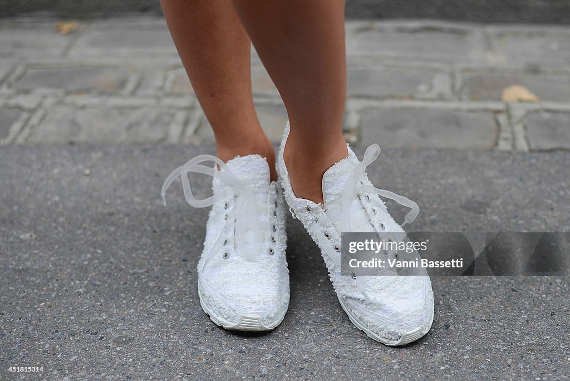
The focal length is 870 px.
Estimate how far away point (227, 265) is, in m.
0.949
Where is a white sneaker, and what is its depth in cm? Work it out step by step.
Pixel: (363, 213)
Edges: (288, 122), (407, 341)
Apparent size = √((407 - 288)² + (341 - 122)²) = 249 px
Actual size ≈ 26.5 cm
Depth = focal length × actual size / apparent size = 870 × 26.5 / 249 = 92.6 cm
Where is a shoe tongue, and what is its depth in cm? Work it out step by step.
Pixel: (338, 176)
Edges: (324, 201), (353, 152)
Apparent size = √((353 - 324)² + (201 - 152)²) = 57 px
Actual size ≈ 6.0 cm
Depth = focal length × actual size / apparent size = 870 × 6.0 / 57 = 91.6 cm
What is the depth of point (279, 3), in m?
0.775
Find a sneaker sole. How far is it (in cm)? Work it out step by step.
Pixel: (387, 341)
Edges: (352, 323), (423, 336)
Apparent size = √((423 - 352)² + (336 - 323)²) = 72 px
Actual size ≈ 7.4 cm
Depth = focal length × actual size / apparent size = 870 × 7.4 / 72 = 89.4 cm
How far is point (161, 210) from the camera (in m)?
1.148
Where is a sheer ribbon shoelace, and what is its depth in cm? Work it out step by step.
Pixel: (343, 210)
Edges: (333, 259), (379, 147)
Apparent size = √((379 - 333)² + (259 - 147)²) = 121 px
Actual size ≈ 12.9 cm
Depth = focal length × actual size / apparent size = 870 × 12.9 / 121 = 92.8 cm
